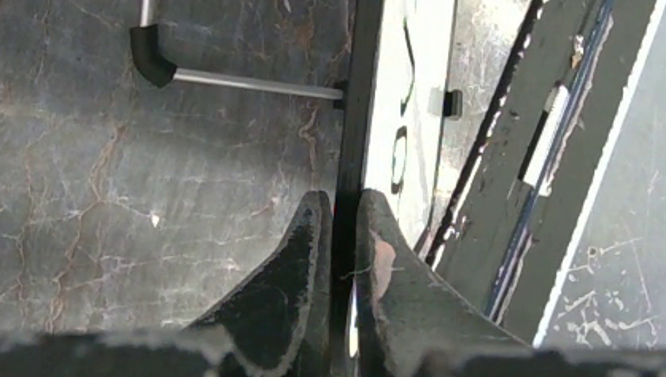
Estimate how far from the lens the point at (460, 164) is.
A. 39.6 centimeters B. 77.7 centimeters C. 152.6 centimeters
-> A.
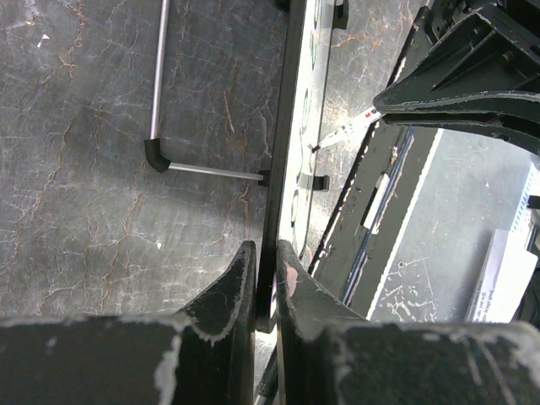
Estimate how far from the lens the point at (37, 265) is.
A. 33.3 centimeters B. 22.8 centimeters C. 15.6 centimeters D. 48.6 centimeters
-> B.
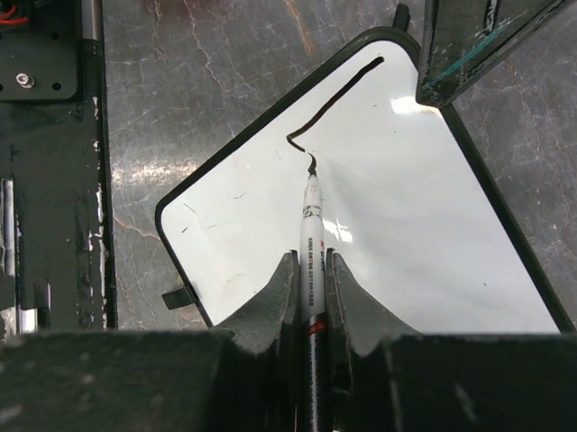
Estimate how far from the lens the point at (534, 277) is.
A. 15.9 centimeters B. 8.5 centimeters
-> A.
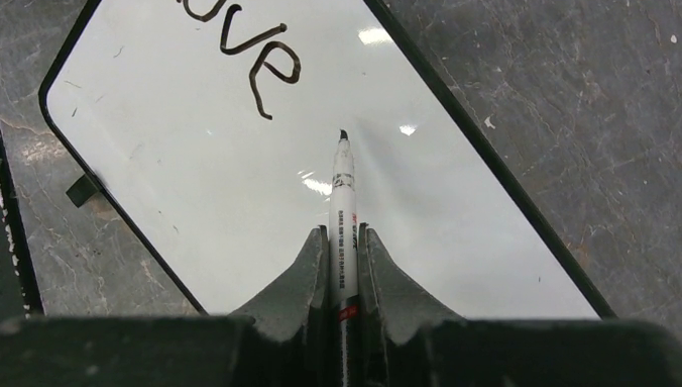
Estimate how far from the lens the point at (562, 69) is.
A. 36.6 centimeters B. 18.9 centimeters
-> A.
